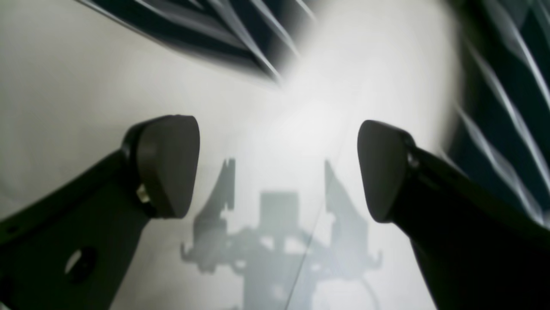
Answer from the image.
The spot at pixel (324, 30) is how far from the camera? [cm]
21.0
the depth at the spot at pixel (316, 181)? [cm]
21.9
What is the depth value of the spot at pixel (535, 138)? [cm]
19.8
Looking at this photo, what's the depth of the spot at pixel (36, 30)? [cm]
23.7
Please tell me the depth of the spot at pixel (325, 296) as seen from the camera. [cm]
22.1
the depth at the spot at pixel (236, 249)? [cm]
22.9
